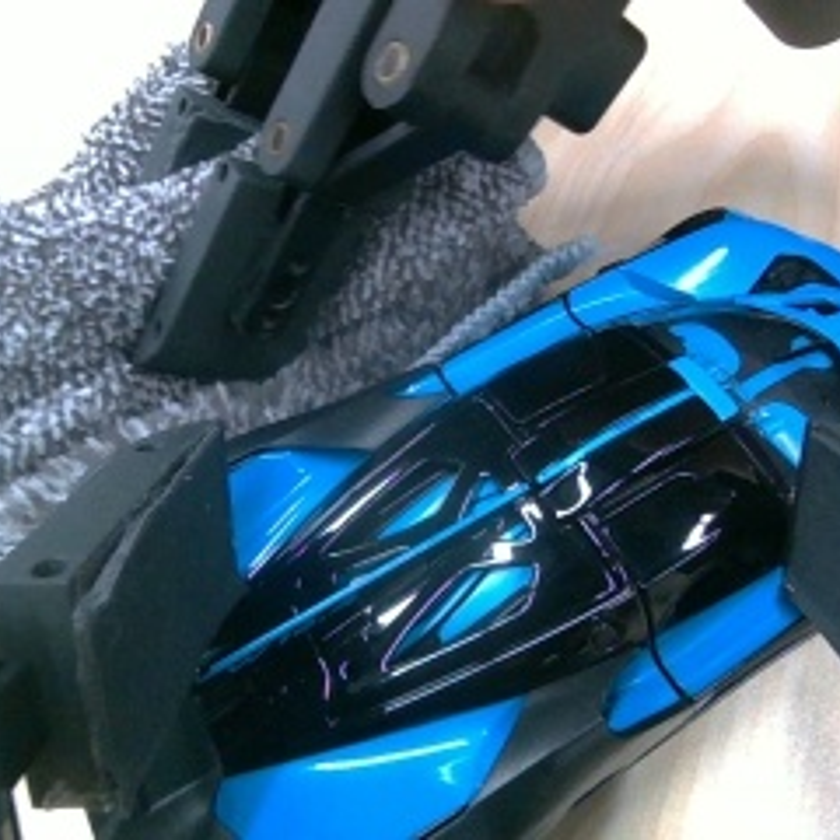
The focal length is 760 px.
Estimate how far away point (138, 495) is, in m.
0.073
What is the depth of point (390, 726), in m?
0.090
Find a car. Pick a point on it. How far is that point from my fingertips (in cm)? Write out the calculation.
Where the fingertips would meet: at (502, 470), depth ≈ 11.4 cm
Car: at (512, 519), depth ≈ 9.8 cm
Ahead = object depth − fingertip depth = 9.8 − 11.4 = -1.6 cm
Right of the fingertips ≈ 0.0 cm
Down from the fingertips ≈ 0.5 cm
Total distance = √(ahead² + right² + down²) = √((-1.6)² + 0.0² + 0.5²) = 1.7 cm
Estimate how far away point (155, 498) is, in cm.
7.4
